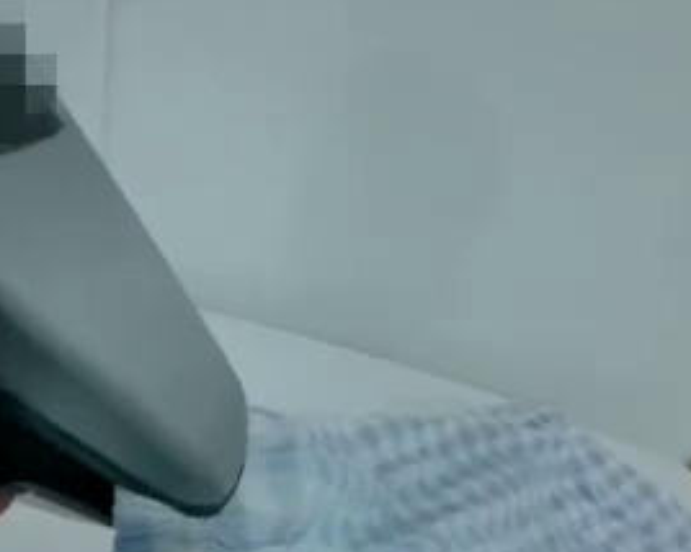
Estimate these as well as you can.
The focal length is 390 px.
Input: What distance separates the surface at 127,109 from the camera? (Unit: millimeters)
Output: 458 mm
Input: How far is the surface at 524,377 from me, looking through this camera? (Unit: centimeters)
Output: 56.2 cm
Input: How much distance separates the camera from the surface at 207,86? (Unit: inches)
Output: 18.0 in
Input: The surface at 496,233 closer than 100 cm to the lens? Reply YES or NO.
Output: YES
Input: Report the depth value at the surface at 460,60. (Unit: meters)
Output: 0.464 m
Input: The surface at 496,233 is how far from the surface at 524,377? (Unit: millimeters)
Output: 209 mm
